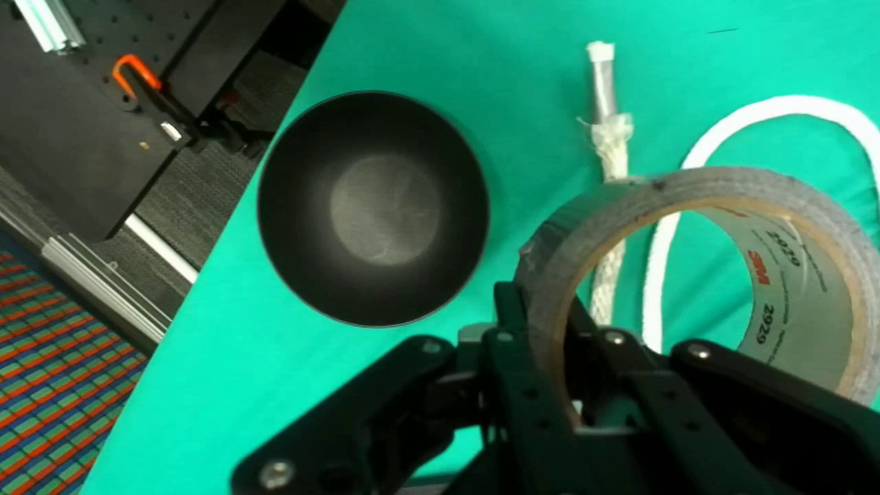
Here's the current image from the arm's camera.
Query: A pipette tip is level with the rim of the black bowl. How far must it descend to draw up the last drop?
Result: 2.4 inches
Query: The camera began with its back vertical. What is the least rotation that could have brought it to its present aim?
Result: 80°
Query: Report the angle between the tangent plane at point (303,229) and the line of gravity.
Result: 25°
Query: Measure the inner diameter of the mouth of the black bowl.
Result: 6.3 inches
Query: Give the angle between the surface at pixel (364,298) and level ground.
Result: 71°
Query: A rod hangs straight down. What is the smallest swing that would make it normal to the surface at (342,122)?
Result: 63°
